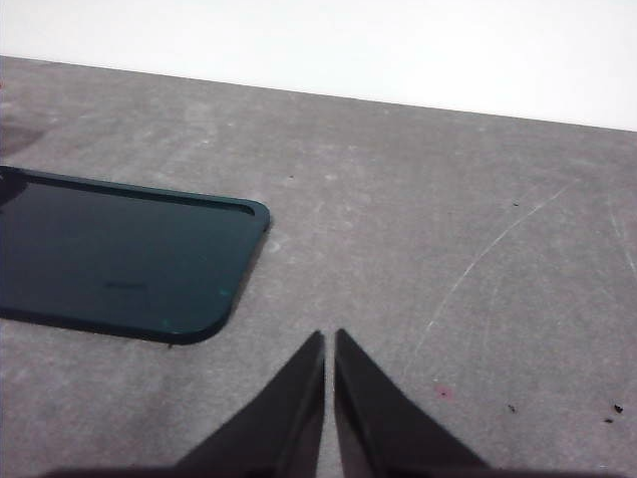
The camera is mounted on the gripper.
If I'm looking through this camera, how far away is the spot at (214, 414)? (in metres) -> The spot at (214, 414) sits about 0.232 metres away.
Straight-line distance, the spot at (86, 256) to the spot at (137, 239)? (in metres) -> Around 0.037 metres, point to point.
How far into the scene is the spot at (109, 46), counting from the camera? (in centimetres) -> 69.1 centimetres.
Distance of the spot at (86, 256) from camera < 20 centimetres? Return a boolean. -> False
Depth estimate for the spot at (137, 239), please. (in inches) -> That's 13.6 inches.
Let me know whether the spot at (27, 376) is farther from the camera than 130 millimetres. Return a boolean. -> True
